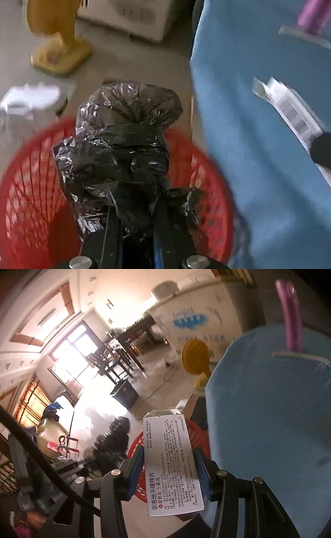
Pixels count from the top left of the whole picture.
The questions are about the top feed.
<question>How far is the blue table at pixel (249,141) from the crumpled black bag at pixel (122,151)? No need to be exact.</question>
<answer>19 centimeters</answer>
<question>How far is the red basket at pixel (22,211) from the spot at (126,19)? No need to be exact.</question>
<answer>113 centimeters</answer>
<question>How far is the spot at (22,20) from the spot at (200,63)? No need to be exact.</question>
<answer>133 centimeters</answer>
